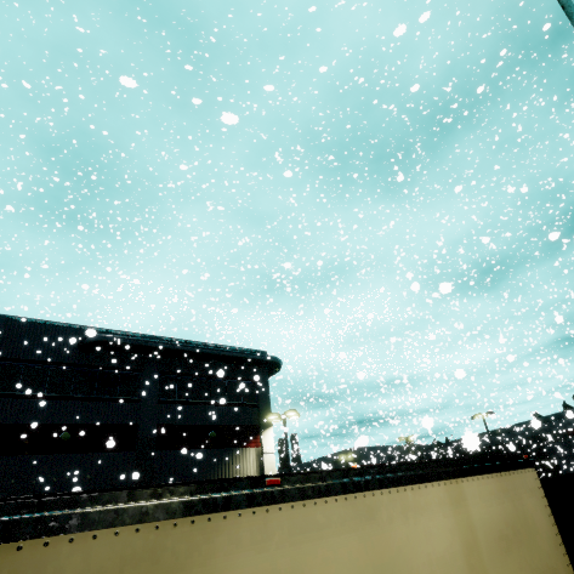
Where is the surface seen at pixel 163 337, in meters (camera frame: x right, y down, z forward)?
(-7.91, 3.42, 26.30)

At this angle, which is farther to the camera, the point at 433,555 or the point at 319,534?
the point at 433,555

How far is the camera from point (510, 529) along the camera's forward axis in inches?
178

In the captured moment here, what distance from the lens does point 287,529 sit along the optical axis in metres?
3.04

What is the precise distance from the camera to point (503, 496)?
4.76 m

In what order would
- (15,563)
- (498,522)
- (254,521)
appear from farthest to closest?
(498,522) > (254,521) > (15,563)

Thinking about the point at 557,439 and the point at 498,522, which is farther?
the point at 557,439

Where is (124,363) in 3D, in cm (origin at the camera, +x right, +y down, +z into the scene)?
(-959, 468, 2433)

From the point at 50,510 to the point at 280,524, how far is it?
1.59 metres

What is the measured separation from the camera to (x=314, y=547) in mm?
3083

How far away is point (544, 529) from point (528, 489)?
51cm

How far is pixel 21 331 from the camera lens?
876 inches

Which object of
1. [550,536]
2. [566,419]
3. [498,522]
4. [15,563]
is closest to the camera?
[15,563]

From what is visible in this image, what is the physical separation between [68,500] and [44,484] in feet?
70.4

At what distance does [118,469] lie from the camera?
70.3 ft

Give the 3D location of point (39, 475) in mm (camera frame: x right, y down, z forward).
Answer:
(-11668, 9056, 19587)

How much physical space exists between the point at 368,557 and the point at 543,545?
3231mm

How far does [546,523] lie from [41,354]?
23.9 m

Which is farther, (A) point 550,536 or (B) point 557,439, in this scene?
(B) point 557,439

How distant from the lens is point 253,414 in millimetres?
27331

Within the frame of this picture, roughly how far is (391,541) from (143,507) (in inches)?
91.4

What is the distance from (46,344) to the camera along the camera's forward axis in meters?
22.6

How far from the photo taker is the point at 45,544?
2.28 m
